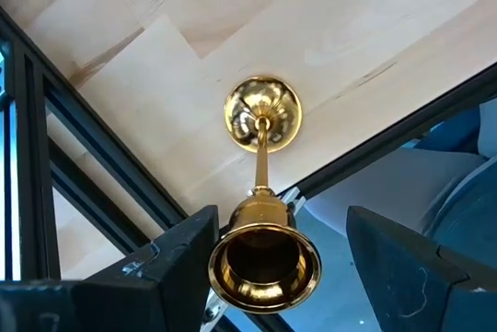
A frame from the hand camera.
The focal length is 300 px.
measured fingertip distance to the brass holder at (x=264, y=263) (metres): 0.018
